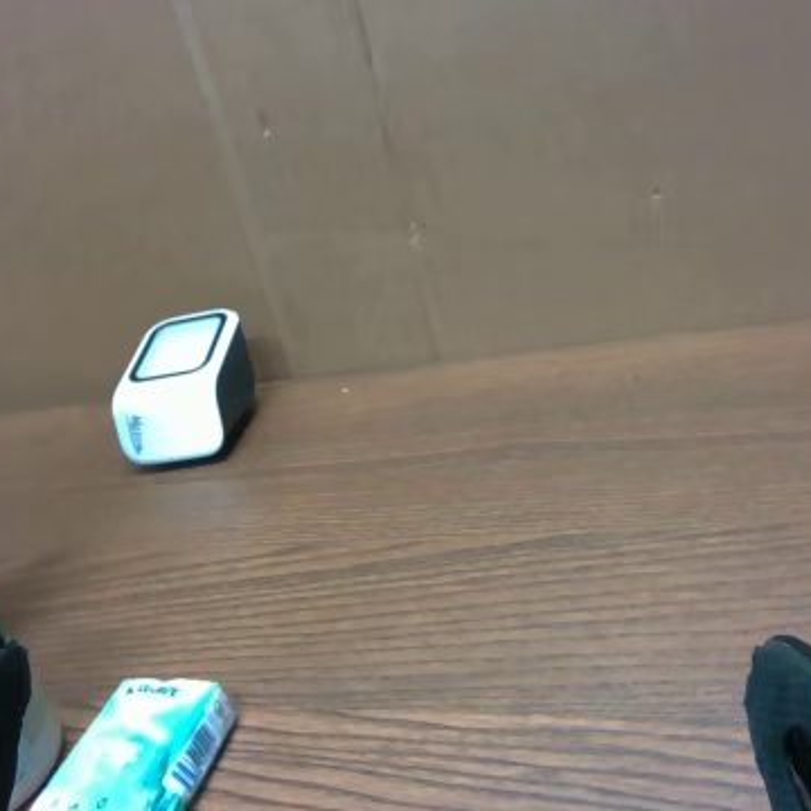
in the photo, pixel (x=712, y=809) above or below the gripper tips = below
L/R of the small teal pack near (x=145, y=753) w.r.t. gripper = left
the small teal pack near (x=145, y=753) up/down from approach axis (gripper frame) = down: 181 millimeters
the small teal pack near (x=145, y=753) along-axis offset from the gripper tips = 137 millimeters
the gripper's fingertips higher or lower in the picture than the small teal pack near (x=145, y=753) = higher
